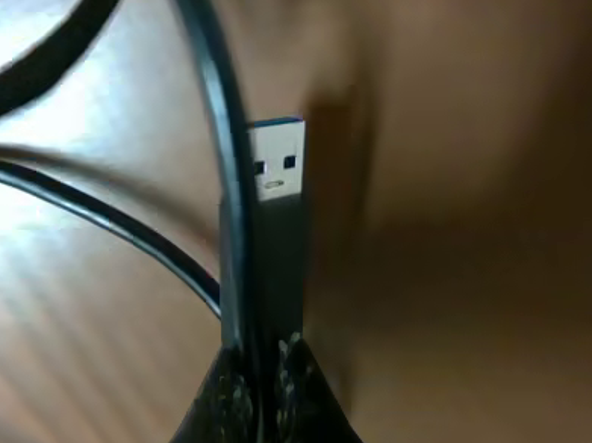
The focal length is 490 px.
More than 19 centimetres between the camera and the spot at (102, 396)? no
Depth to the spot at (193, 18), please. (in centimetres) 7.9 centimetres, roughly.
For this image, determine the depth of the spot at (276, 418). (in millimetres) The spot at (276, 418) sits about 67 millimetres away.
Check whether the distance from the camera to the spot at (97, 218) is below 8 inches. yes
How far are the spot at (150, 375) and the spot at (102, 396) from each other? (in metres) It comes to 0.015 metres.
